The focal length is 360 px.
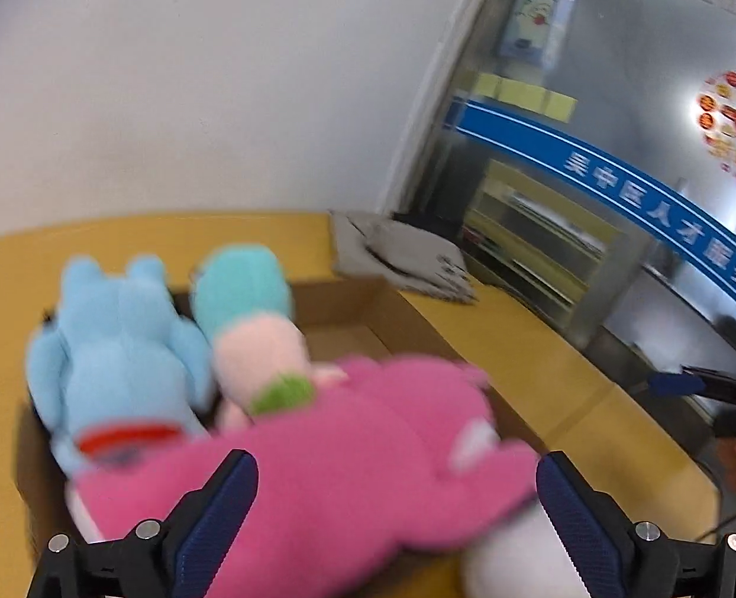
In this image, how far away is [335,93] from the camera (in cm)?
81.2

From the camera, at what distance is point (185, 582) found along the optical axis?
0.05 meters

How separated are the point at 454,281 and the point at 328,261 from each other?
0.26 meters

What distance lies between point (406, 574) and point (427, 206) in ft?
3.51

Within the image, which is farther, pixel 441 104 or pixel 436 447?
pixel 441 104

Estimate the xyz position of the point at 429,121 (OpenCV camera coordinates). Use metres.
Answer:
(0.171, -0.537, 0.993)

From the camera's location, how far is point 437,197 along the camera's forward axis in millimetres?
1118

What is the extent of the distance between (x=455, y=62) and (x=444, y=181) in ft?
1.28

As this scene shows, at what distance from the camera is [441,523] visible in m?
0.18

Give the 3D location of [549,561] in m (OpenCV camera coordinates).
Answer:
(0.116, 0.166, 0.167)

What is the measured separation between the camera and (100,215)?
63.6cm

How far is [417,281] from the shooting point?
69.4cm

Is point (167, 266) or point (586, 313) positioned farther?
point (586, 313)

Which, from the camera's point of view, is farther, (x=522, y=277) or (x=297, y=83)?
(x=522, y=277)

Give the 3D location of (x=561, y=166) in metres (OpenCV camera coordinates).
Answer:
(0.471, -0.349, 0.783)

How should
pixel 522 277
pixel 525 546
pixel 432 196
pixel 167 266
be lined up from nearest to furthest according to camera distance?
pixel 525 546 < pixel 167 266 < pixel 522 277 < pixel 432 196

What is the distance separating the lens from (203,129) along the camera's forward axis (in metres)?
0.69

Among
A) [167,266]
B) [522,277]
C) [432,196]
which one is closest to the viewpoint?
[167,266]

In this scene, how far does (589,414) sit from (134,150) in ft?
3.32

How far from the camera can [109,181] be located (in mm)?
617

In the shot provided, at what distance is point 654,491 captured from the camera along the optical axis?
36.9 centimetres

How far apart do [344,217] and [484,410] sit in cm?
64.5

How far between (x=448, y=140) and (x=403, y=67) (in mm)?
282
